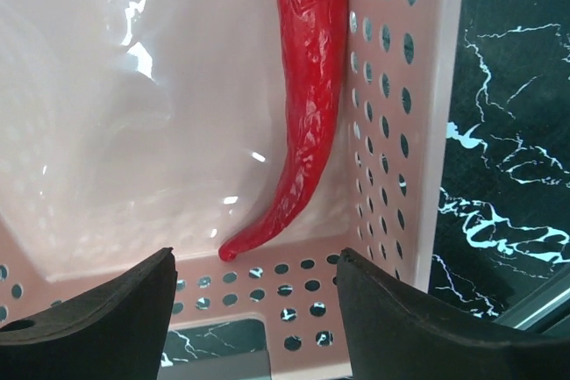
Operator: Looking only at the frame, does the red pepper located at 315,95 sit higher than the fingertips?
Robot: Yes.
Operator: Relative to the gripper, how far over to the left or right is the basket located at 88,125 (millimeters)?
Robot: From here, 80 millimeters left.
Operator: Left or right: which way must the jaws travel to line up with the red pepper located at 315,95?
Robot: Should be right.
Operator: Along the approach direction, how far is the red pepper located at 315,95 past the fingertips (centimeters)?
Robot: Still 5 centimeters.
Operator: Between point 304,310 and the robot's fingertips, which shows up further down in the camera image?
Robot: In the camera image, point 304,310 appears further down.
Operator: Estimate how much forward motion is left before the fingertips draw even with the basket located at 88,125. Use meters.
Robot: 0.07 meters along the approach axis.
